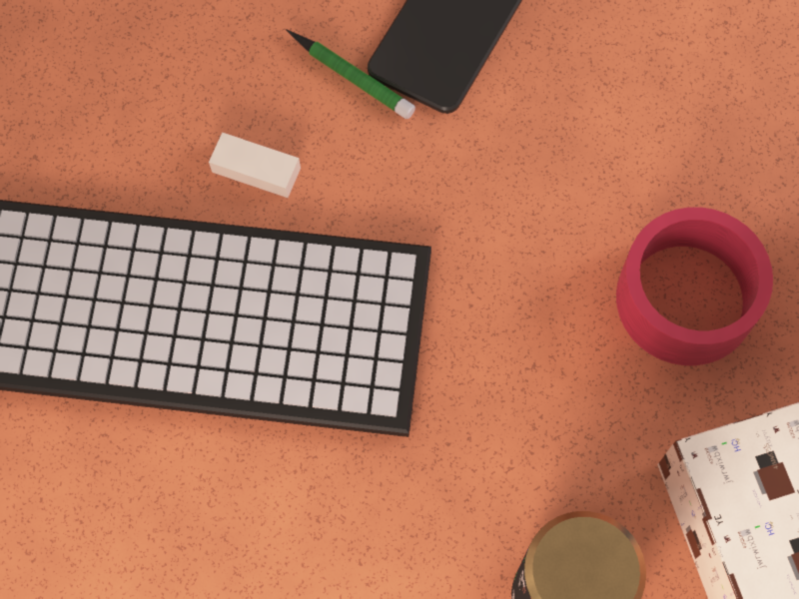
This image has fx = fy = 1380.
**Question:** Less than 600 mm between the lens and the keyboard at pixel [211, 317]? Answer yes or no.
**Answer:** no

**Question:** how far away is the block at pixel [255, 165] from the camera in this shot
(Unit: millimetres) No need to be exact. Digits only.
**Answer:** 944

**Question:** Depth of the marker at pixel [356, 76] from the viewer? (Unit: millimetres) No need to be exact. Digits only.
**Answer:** 973

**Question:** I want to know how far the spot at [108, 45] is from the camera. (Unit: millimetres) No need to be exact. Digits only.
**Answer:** 995

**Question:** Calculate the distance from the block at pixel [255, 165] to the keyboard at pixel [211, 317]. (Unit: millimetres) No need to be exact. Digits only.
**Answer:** 113

